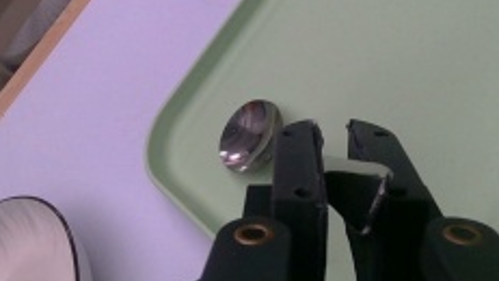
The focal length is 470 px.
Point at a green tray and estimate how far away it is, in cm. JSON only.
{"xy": [493, 11], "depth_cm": 18.9}
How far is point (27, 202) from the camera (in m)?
0.252
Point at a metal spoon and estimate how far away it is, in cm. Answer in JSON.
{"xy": [253, 128], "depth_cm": 21.3}
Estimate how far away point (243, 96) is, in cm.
24.3
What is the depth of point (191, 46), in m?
0.292
